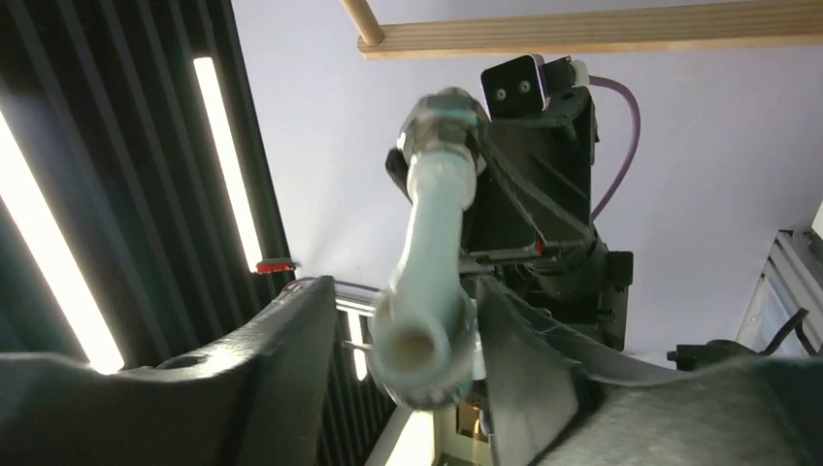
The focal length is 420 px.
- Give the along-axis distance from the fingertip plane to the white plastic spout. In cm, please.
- 0.5 centimeters.
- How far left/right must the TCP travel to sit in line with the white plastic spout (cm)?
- 0.9 centimeters right.
